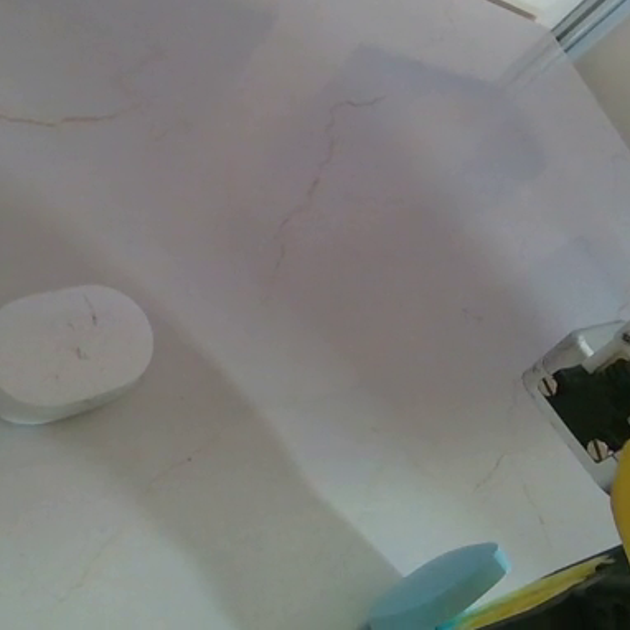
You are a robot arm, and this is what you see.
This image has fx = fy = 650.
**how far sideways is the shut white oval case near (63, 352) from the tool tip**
Left by 7.2 centimeters

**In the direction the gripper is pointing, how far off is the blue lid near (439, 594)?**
Around 7.2 centimeters

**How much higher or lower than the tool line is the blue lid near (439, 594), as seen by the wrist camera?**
Down by 12.9 centimeters

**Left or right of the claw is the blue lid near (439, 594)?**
Right

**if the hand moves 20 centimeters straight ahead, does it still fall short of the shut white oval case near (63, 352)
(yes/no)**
No

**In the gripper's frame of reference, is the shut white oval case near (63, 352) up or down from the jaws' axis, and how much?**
Down by 5.3 centimeters

